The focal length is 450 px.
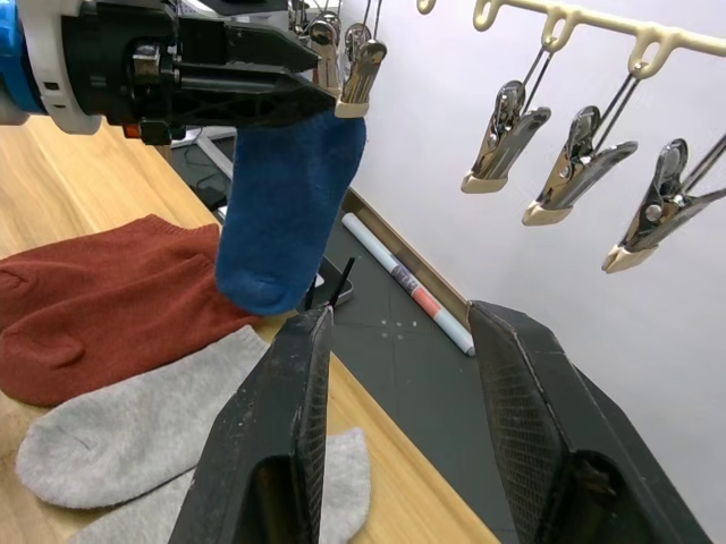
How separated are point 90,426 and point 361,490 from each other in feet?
0.60

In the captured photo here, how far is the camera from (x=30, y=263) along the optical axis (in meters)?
0.35

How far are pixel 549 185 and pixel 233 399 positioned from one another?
21.3cm

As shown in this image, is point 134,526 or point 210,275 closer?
point 134,526

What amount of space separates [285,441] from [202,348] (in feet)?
1.01

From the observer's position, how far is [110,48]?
182mm

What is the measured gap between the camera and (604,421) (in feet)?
0.20

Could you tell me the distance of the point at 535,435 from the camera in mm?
65

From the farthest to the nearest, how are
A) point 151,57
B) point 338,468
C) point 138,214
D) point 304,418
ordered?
point 138,214
point 338,468
point 151,57
point 304,418

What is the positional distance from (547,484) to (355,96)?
21.6 centimetres

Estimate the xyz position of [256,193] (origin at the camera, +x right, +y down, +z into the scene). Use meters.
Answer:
(-0.074, -0.051, 0.308)

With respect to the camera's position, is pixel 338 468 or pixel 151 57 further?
pixel 338 468

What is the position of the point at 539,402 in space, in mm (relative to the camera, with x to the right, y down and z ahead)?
(26, 20, 64)

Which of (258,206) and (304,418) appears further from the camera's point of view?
(258,206)

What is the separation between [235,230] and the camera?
32.7 cm

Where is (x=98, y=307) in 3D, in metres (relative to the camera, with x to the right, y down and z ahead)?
(-0.204, 0.031, 0.337)

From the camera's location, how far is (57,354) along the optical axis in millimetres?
309

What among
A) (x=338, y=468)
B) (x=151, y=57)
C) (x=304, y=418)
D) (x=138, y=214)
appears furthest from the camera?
(x=138, y=214)

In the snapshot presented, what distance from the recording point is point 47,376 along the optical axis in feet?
0.98

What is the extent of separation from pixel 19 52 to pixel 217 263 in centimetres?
19.1

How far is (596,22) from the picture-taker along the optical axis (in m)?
0.20

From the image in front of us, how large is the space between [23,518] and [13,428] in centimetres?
6.0

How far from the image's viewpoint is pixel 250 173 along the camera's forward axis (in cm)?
29.8
